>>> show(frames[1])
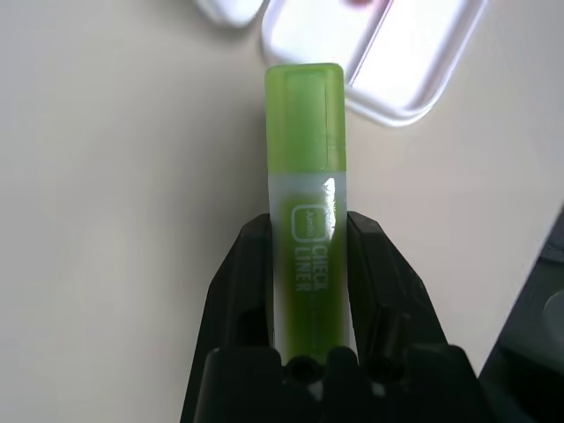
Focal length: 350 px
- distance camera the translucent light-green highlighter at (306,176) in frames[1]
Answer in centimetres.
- It's roughly 10.7 centimeters from the lens.
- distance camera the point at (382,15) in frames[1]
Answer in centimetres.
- I'd say 17.3 centimeters.
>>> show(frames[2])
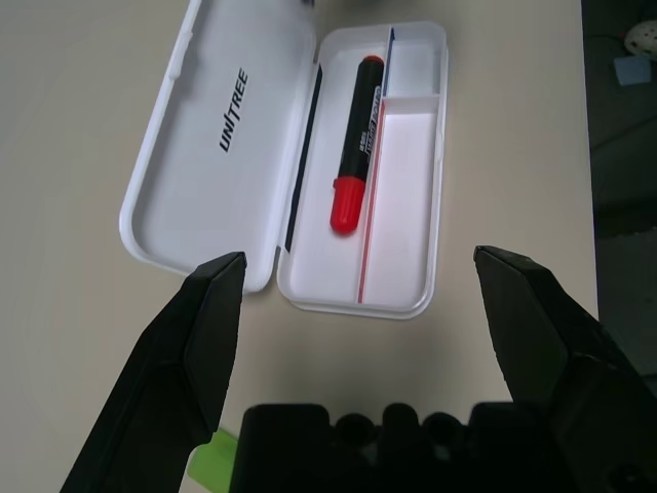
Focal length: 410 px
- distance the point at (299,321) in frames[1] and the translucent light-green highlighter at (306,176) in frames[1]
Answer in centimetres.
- roughly 4.6 centimeters
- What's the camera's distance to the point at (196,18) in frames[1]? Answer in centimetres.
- Looks like 17.7 centimeters.
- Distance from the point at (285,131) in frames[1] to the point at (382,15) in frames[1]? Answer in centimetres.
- About 11.1 centimeters.
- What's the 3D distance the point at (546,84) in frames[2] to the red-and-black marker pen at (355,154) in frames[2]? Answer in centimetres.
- My estimate is 13.4 centimeters.
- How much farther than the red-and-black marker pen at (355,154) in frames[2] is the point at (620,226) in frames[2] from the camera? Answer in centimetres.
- Estimated 16.3 centimeters.
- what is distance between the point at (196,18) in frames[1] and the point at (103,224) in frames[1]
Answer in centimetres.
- 11.6 centimeters or so.
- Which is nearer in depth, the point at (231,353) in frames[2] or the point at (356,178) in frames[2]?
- The point at (231,353) in frames[2] is closer to the camera.
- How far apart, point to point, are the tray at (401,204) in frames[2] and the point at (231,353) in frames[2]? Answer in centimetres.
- Looks like 16.4 centimeters.
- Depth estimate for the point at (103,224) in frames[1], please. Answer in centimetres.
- Estimated at 18.0 centimeters.
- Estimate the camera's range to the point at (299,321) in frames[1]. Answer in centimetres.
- About 11.0 centimeters from the camera.
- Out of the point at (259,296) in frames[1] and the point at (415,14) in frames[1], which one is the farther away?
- The point at (415,14) in frames[1], it's more distant.
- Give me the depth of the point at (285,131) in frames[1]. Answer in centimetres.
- Looks like 10.7 centimeters.
